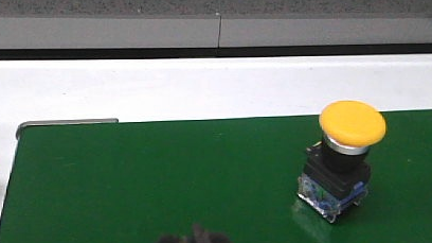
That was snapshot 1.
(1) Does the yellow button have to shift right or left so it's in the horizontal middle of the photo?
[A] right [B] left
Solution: [B]
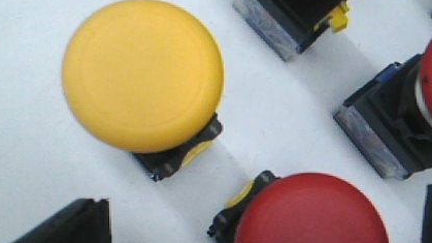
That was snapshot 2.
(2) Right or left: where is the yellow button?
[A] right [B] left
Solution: [B]
